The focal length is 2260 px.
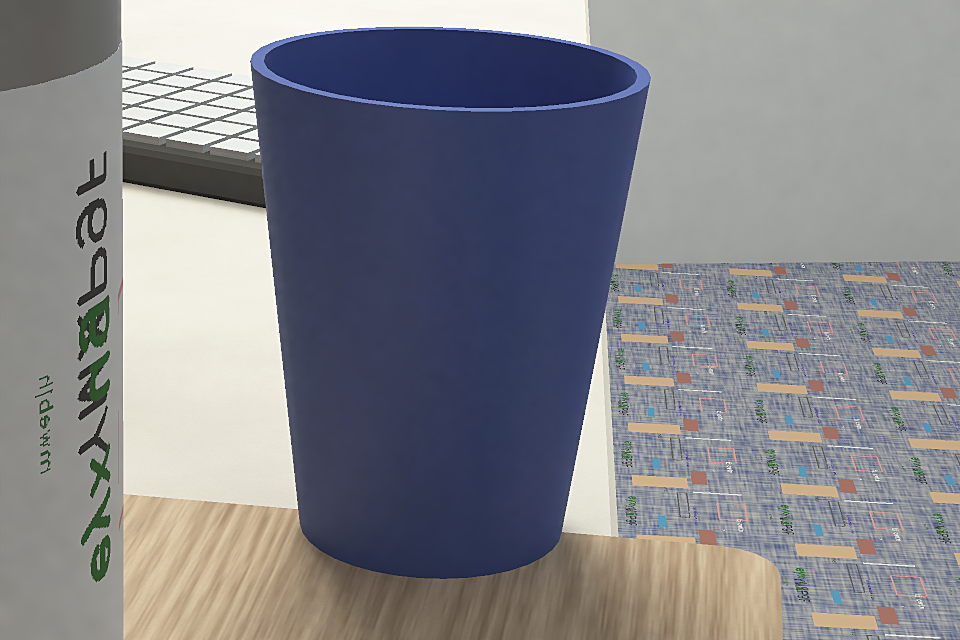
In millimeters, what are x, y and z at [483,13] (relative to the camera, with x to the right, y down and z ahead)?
(2, -161, 1188)

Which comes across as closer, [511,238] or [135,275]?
[511,238]

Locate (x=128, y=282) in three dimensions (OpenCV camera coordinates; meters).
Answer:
(-0.112, -0.012, 0.719)

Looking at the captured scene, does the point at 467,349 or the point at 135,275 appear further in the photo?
the point at 135,275

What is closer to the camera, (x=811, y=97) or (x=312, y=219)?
(x=312, y=219)

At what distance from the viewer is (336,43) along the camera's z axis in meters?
0.539

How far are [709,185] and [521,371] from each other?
11.701ft

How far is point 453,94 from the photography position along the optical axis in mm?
552

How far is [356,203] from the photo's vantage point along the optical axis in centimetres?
48.1

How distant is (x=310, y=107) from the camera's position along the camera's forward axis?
478 mm

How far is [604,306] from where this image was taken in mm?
517

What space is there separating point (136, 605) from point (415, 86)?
14.5 cm

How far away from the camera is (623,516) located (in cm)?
295.7

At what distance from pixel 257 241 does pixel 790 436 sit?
2558 millimetres

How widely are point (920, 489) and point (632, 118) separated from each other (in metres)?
2.676

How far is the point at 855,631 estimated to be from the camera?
2662 millimetres

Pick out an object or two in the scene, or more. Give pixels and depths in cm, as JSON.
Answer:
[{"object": "cup", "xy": [441, 280], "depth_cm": 48.3}]

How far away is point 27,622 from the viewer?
0.979ft
